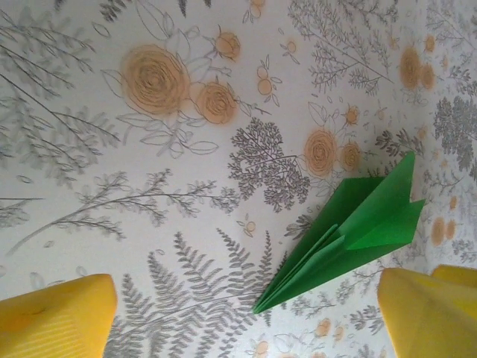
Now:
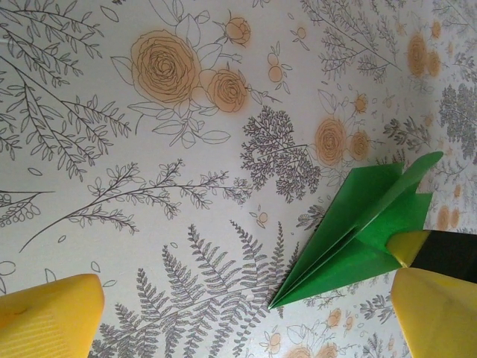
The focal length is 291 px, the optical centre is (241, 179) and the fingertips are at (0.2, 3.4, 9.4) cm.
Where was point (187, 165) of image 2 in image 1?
[174, 174]
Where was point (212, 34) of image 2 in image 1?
[202, 49]
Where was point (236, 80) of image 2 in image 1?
[225, 92]
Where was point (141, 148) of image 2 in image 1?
[130, 157]
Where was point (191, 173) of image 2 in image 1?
[178, 182]
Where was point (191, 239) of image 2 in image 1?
[177, 247]
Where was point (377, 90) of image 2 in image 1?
[369, 102]
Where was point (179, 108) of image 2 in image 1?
[167, 119]
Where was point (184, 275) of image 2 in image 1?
[170, 281]
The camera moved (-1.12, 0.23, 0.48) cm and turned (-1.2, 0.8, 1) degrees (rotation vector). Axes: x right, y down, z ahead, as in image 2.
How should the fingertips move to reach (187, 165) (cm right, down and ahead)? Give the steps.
In image 1: (174, 174)
Lens distortion: small
Without the rotation = (174, 174) rotated by (1.2, -0.8, -1) degrees = (170, 169)
Parallax in x = 170 - 187 = -17 px
Pixels from centre = 170 - 241 = -71 px
Depth = (focal length · move right - pixels from centre · move ahead) / parallax = (291 · (-1.12) - (-71) · 0.48) / (-17) = (-325.92 - (-34.08)) / (-17) = -291.84 / (-17) = 17.2 cm
Right of the camera = (x - centre x) · depth / focal length = (187 - 241) · 17.2 / 291 = -3.2 cm
Down from the camera = (y - centre y) · depth / focal length = (165 - 179) · 17.2 / 291 = -0.8 cm
Offset = (right, down, depth) - fingertips = (-3.2, -0.8, 17.2) - (0.2, 3.4, 9.4) = (-3.4, -4.2, 7.8) cm
Between the fingers? no
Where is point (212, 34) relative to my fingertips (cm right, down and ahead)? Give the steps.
In image 1: (202, 49)
Lens distortion: small
Without the rotation = (202, 49) rotated by (1.2, -0.8, -1) degrees = (195, 42)
Parallax in x = 195 - 212 = -17 px
Pixels from centre = 195 - 241 = -46 px
Depth = (focal length · move right - pixels from centre · move ahead) / parallax = (291 · (-1.12) - (-46) · 0.48) / (-17) = (-325.92 - (-22.08)) / (-17) = -303.84 / (-17) = 17.9 cm
Right of the camera = (x - centre x) · depth / focal length = (212 - 241) · 17.9 / 291 = -1.8 cm
Down from the camera = (y - centre y) · depth / focal length = (34 - 179) · 17.9 / 291 = -8.9 cm
Offset = (right, down, depth) - fingertips = (-1.8, -8.9, 17.9) - (0.2, 3.4, 9.4) = (-2.0, -12.3, 8.5) cm
Between the fingers? no
